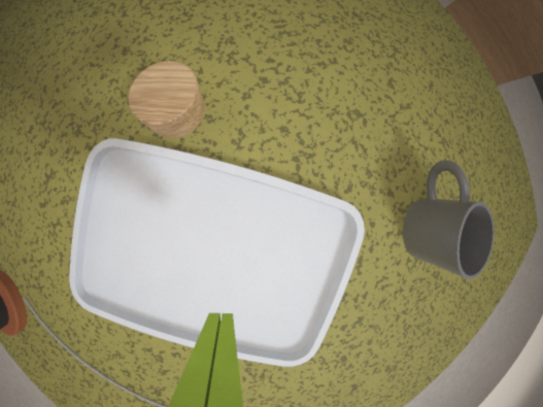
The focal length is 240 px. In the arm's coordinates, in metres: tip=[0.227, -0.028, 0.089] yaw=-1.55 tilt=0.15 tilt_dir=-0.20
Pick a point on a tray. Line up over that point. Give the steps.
Tray: at (209, 250)
Where the gripper would land: (227, 266)
Error right in the image ≈ -0.015 m
Error up in the image ≈ 0.013 m
Image right, in the arm's axes = (cos(yaw), sin(yaw)) = (cos(-1.55), sin(-1.55)) = (0.021, -1.000)
Image up, in the arm's axes = (-sin(yaw), cos(yaw)) = (1.000, 0.021)
Move = error right * image right + error up * image up = -0.015 * (0.021, -1.000) + 0.013 * (1.000, 0.021) = (0.013, 0.015) m
New position = tip + move = (0.227, -0.028) + (0.013, 0.015) = (0.240, -0.013) m
Distance to move = sqrt(0.013^2 + 0.015^2) = 0.01985 m
Lined up before the move (within 0.02 m)? 0.01985 < 0.02, so yes
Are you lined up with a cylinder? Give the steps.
Cylinder: at (167, 99)
Where the gripper would land: (227, 266)
Error right in the image ≈ -0.038 m
Error up in the image ≈ 0.127 m
Image right, in the arm's axes = (cos(yaw), sin(yaw)) = (cos(-1.55), sin(-1.55)) = (0.021, -1.000)
Image up, in the arm's axes = (-sin(yaw), cos(yaw)) = (1.000, 0.021)
Move = error right * image right + error up * image up = -0.038 * (0.021, -1.000) + 0.127 * (1.000, 0.021) = (0.126, 0.041) m
New position = tip + move = (0.227, -0.028) + (0.126, 0.041) = (0.353, 0.013) m
Distance to move = sqrt(0.126^2 + 0.041^2) = 0.133 m
Lined up (within 0.02 m)? 0.133 >= 0.02, so no
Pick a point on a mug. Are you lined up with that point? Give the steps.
Mug: at (444, 225)
Where the gripper would land: (227, 266)
Error right in the image ≈ 0.177 m
Error up in the image ≈ 0.041 m
Image right, in the arm's axes = (cos(yaw), sin(yaw)) = (cos(-1.55), sin(-1.55)) = (0.021, -1.000)
Image up, in the arm's axes = (-sin(yaw), cos(yaw)) = (1.000, 0.021)
Move = error right * image right + error up * image up = 0.177 * (0.021, -1.000) + 0.041 * (1.000, 0.021) = (0.045, -0.176) m
New position = tip + move = (0.227, -0.028) + (0.045, -0.176) = (0.272, -0.204) m
Distance to move = sqrt(0.045^2 + (-0.176)^2) = 0.182 m
Lined up (within 0.02 m)? 0.182 >= 0.02, so no
